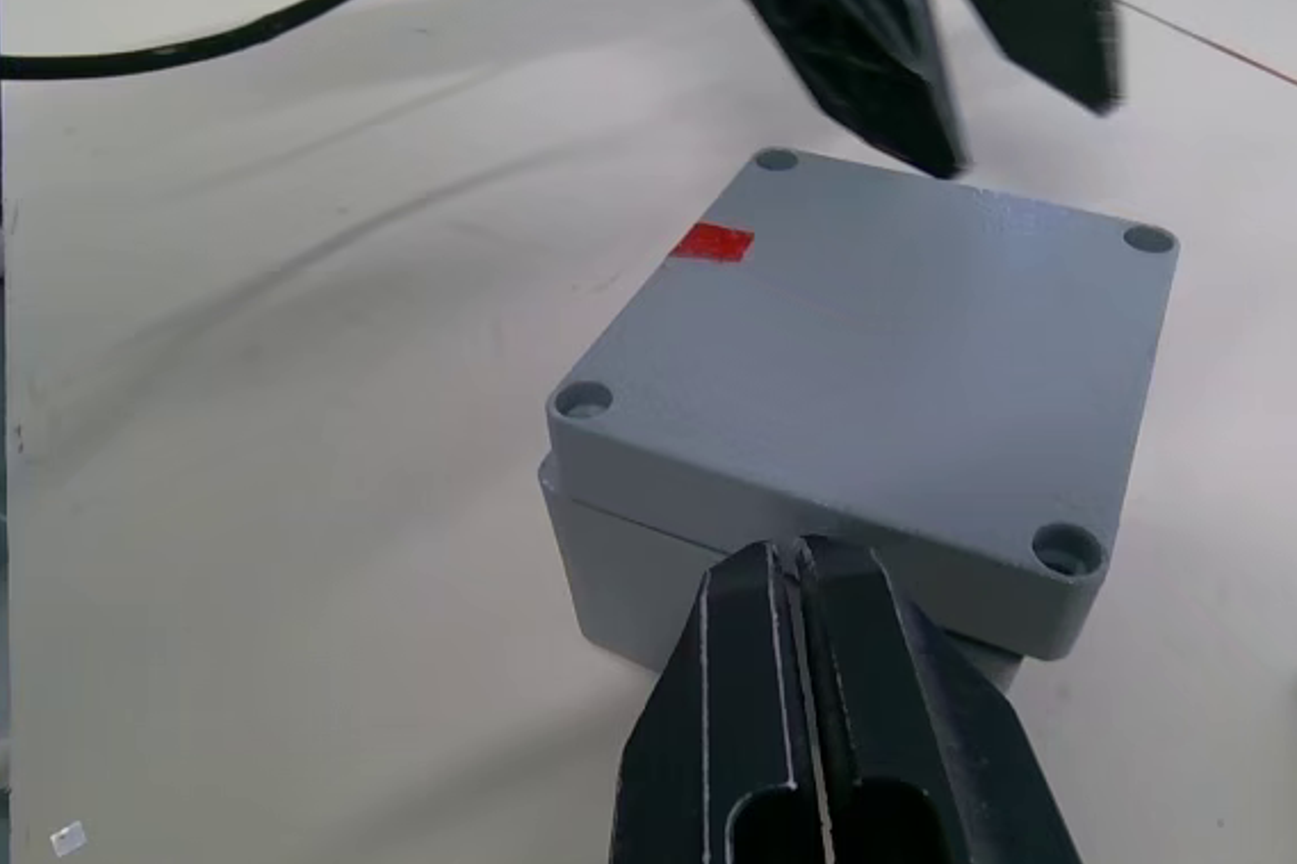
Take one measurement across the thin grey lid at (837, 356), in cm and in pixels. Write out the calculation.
Actual span ≈ 6.8 cm
Edge pixels: (639, 290), (1130, 454)
Apparent span = √((1130 - 639)² + (454 - 290)²) = 518 px
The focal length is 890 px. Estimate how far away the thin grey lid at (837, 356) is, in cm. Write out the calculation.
Depth = focal length · actual span / apparent span = 890 · 6.8 / 518 = 11.7 cm
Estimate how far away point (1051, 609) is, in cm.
9.5
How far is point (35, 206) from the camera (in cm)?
22.8
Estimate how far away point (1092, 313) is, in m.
0.12
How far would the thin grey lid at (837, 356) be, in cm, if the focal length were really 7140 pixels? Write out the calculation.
Depth = focal length · actual span / apparent span = 7140 · 6.8 / 518 = 93.7 cm
